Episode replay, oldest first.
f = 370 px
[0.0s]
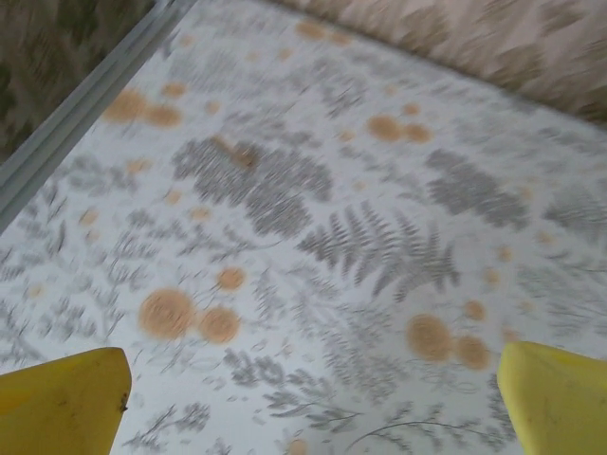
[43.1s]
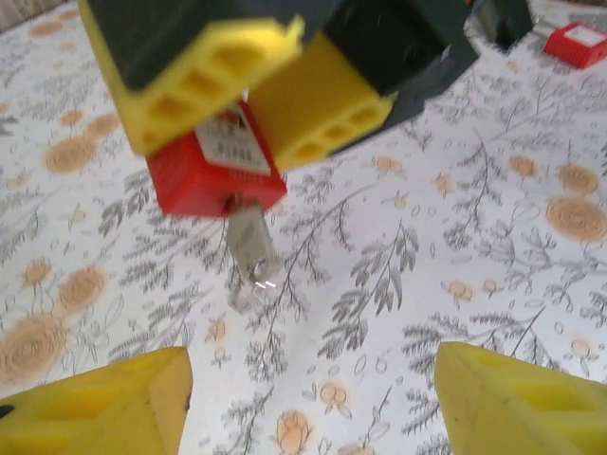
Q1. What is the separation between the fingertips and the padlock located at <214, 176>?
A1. 5.6 cm.

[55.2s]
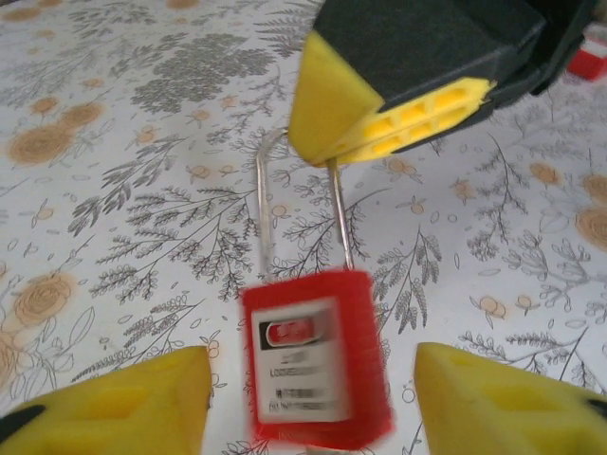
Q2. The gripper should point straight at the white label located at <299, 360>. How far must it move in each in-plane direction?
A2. Left: 0.4 cm, then up: 0.1 cm.

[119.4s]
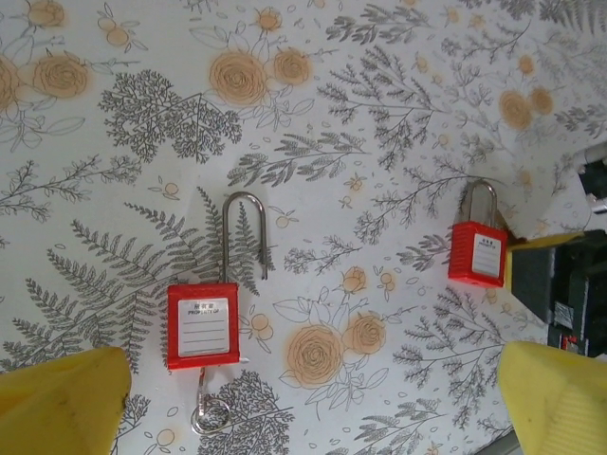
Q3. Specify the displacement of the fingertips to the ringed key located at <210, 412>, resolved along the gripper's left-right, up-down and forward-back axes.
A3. Left: 5.9 cm, then down: 12.1 cm, then forward: 7.8 cm.

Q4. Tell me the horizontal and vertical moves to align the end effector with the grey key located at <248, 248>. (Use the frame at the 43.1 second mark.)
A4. Left: 1.8 cm, then up: 2.0 cm.

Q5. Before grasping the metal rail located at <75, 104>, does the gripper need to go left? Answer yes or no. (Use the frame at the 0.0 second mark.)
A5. Yes.

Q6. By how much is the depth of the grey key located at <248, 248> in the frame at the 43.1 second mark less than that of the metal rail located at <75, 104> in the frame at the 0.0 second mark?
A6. 26.7 cm.

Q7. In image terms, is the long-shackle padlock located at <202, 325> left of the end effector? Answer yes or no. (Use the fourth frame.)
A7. Yes.

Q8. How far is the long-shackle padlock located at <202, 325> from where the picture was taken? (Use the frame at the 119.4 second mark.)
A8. 20.3 cm.

